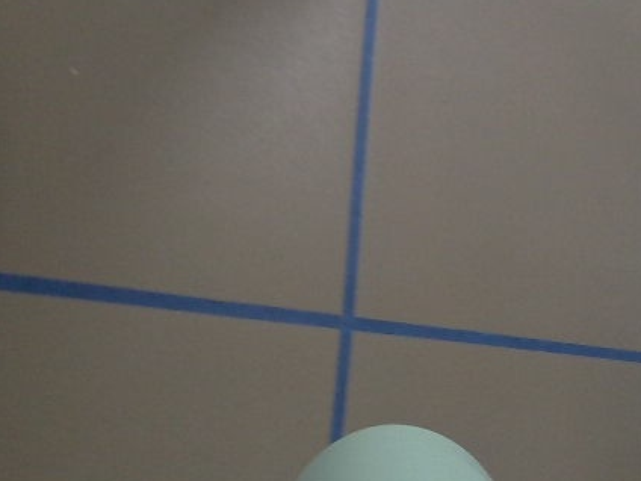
Input: Along the viewing direction, how far away is point (x=150, y=114)?
A. 44.8 centimetres B. 21.3 centimetres
Output: A. 44.8 centimetres
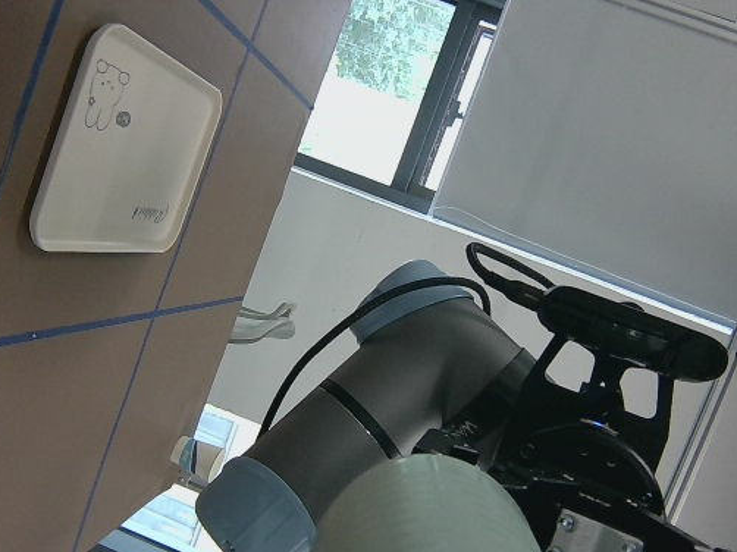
Input: Along the viewing direction, how far away is point (x=401, y=546)?
A. 9.0 centimetres B. 3.5 centimetres C. 5.6 centimetres D. 14.5 centimetres
Output: D. 14.5 centimetres
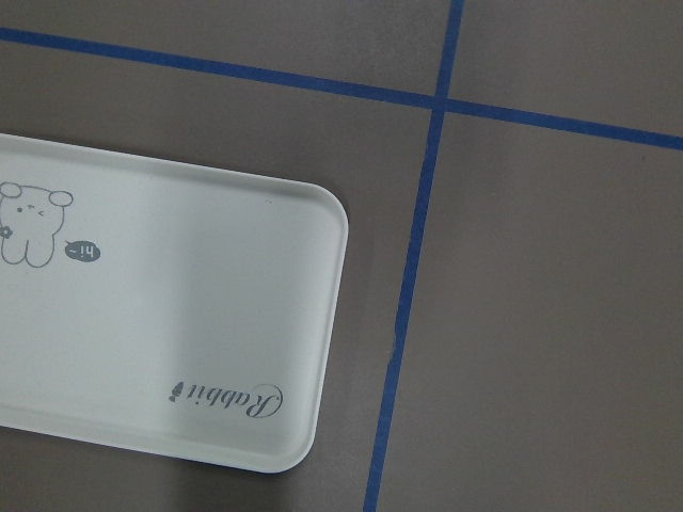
Input: Along the viewing direction, how far away is point (x=361, y=57)?
A. 63.6 centimetres B. 38.6 centimetres
Output: B. 38.6 centimetres
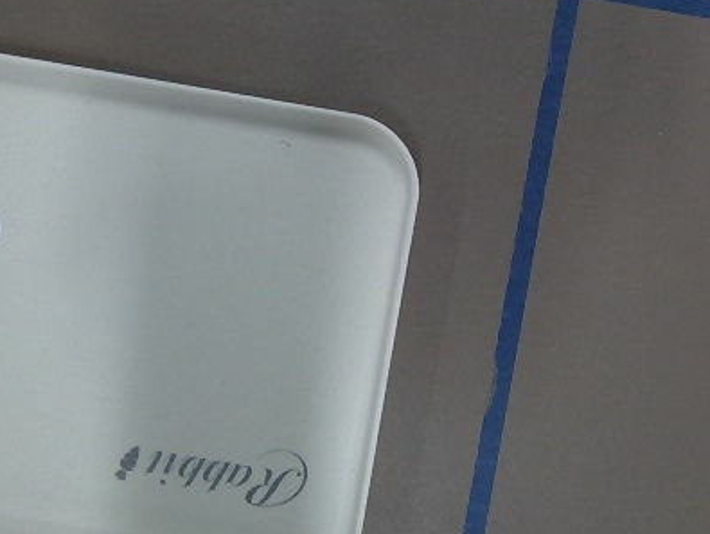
Input: Along the viewing direction, how far away is point (x=696, y=90)?
A. 22.5 centimetres B. 37.5 centimetres
Output: B. 37.5 centimetres
